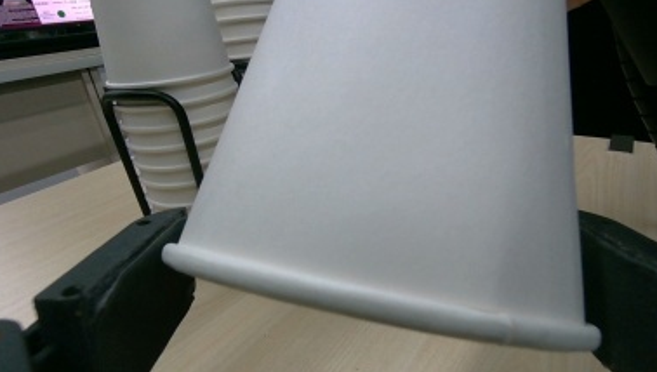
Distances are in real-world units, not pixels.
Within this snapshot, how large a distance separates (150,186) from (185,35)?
11.0cm

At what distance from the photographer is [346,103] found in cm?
6.6

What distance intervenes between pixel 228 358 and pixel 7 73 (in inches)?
57.28

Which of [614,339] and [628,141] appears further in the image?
[628,141]

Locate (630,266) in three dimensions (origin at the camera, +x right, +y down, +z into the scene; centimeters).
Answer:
(5.4, 1.4, 6.6)

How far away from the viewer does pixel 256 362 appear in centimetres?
20.1

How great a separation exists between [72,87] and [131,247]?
1656mm

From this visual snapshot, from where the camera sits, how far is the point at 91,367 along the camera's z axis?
0.061m

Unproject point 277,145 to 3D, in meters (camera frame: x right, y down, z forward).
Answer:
(-0.009, -0.007, 0.068)

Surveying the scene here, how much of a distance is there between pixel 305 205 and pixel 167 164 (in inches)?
8.89

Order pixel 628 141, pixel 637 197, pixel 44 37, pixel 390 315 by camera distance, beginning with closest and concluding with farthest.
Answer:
pixel 390 315
pixel 637 197
pixel 628 141
pixel 44 37

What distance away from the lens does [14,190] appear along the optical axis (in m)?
1.350

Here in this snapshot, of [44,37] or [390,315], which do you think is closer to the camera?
[390,315]

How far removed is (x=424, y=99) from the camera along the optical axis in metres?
0.064

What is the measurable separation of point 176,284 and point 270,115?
0.148ft

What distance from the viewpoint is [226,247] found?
0.215 feet

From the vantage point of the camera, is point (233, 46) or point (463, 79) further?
point (233, 46)

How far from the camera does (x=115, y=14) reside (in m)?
0.231

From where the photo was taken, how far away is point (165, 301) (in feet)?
0.270

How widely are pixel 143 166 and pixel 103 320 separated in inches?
9.09

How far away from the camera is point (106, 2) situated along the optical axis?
230 millimetres

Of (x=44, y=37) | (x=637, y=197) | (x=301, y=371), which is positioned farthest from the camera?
(x=44, y=37)

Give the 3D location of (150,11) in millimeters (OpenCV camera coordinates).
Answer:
(-107, -105, 230)
